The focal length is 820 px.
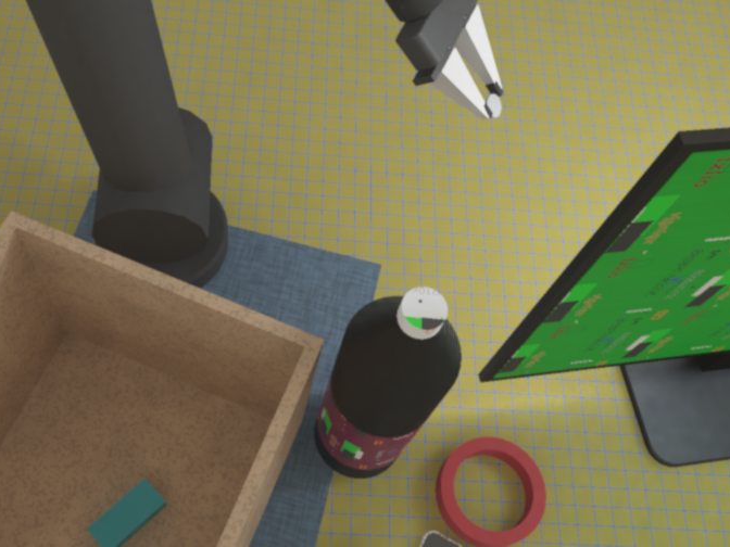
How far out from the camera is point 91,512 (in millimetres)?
734

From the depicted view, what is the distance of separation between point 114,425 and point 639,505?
51.4 cm

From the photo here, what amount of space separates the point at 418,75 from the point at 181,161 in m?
0.219

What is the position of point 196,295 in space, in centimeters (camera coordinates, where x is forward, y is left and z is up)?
(60.8, 12.6, -1.7)

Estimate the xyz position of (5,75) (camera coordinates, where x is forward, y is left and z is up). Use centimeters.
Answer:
(93.0, 41.5, 22.9)

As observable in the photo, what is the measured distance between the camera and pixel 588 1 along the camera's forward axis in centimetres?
110.8

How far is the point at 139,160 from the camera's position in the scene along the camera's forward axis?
0.655 meters

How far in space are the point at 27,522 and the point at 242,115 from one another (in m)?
0.495

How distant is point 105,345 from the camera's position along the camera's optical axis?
2.603 feet

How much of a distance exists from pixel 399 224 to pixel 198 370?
11.50 inches

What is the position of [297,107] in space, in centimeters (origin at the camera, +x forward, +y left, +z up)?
(96.7, 8.0, 19.6)

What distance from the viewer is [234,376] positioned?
0.725 m

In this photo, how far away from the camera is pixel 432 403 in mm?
585

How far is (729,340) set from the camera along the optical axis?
0.746 metres

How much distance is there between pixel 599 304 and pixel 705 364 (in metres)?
0.337

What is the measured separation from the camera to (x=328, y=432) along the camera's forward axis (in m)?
0.718

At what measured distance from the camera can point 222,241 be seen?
2.747 ft
